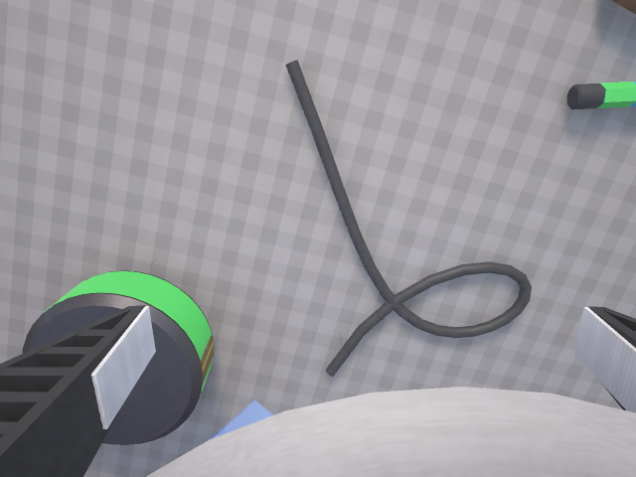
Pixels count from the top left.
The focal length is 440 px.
Prompt: Less than 0.1 m from the camera: is that where the surface at [137, 58] is? Yes or no?
Response: No.

Prompt: Does the gap between the lens and the surface at [374, 198] exceed 0.3 m? Yes or no?
Response: No.

Prompt: Depth-wise, which is further back, the surface at [585, 298] or the can at [172, 359]?
Response: surface at [585, 298]

Prompt: Say the depth of the surface at [277, 289]. In meters, please. A rough figure will do.
Response: 0.23

